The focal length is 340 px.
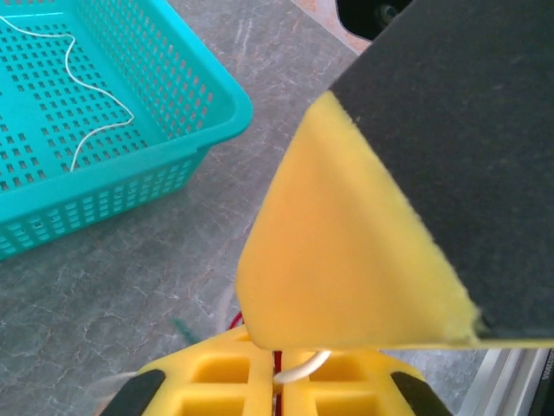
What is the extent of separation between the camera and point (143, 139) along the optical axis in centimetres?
33.2

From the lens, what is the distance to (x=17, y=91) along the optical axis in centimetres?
32.0

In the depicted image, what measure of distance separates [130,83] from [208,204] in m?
0.156

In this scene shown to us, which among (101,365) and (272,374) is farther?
(101,365)

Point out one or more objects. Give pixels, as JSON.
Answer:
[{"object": "cream wire", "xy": [305, 368]}]

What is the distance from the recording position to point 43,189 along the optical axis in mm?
170

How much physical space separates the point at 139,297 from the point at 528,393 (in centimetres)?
34.4

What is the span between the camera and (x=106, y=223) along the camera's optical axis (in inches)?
11.00

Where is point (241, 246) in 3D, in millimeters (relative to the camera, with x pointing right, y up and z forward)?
(-28, -34, 304)

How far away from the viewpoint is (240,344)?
0.246ft

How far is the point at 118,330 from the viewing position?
0.240 m

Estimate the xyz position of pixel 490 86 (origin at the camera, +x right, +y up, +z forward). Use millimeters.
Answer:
(24, 13, 37)

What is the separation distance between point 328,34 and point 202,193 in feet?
1.317

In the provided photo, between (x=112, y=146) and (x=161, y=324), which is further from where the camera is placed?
(x=112, y=146)

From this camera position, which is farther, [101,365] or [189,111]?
[189,111]

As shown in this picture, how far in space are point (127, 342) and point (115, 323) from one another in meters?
0.016

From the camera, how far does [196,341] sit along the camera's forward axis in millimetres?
251

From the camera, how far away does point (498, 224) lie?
3.3cm
